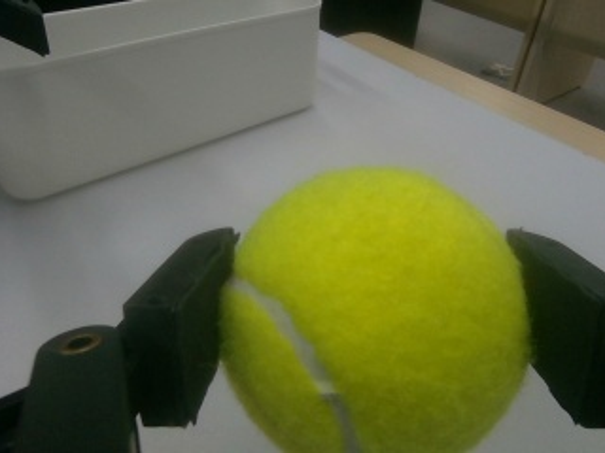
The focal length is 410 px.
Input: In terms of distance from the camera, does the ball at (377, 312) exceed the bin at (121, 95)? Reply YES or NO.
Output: NO
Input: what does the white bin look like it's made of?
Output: smooth white plastic
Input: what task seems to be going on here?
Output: a gripper is holding a tennis ball, maybe to move it or put it in the white bin.
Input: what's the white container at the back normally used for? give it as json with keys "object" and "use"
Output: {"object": "white container", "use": "storing or holding things"}
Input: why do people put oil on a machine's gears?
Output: oil cuts down friction so the gears turn smoothly and wear out more slowly.
